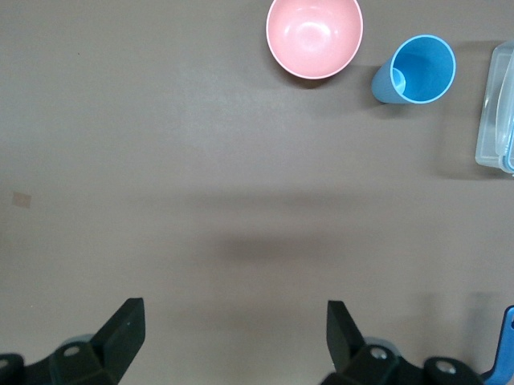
> In which direction and by how much should the end effector translate sideways to align with the bowl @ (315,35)? (in cm) Answer in JSON. Use signs: + is right.
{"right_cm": 9.9}
> Determine if the end effector, advanced 64 centimetres along its pointing direction, would still be short of the bowl. Answer in JSON.
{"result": false}
> Where is the bowl vertically relative to where my hand is pointing, in the wrist camera image? (in cm) Answer in JSON. Positive means down.
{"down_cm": -26.3}
